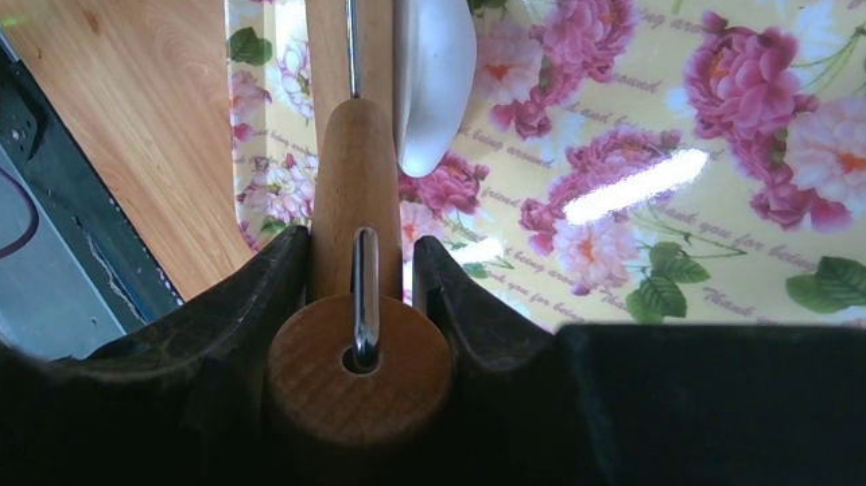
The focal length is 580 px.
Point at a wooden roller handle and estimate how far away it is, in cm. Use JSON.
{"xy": [356, 187], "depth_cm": 14.2}
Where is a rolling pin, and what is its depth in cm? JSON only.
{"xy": [360, 364], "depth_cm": 8.3}
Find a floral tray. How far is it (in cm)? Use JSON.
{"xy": [698, 174], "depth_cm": 18.0}
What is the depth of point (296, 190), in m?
0.298
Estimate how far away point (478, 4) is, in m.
0.201
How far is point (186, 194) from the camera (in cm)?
37.0
